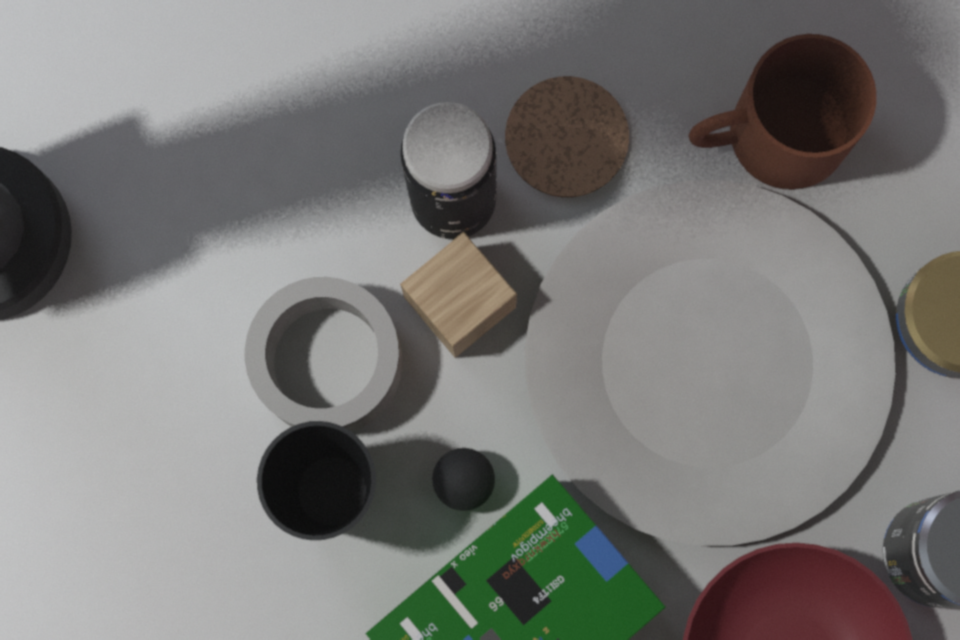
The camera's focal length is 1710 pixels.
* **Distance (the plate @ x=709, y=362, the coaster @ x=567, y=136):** 0.189 meters
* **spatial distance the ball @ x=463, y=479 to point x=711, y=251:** 0.240 meters
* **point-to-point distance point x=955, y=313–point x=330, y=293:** 0.424 meters
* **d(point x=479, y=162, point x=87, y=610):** 0.413 meters
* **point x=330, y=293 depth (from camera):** 1.151 meters
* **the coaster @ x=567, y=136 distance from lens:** 1.213 meters
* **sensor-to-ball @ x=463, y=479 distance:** 1.135 meters
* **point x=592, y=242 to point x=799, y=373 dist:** 0.170 meters
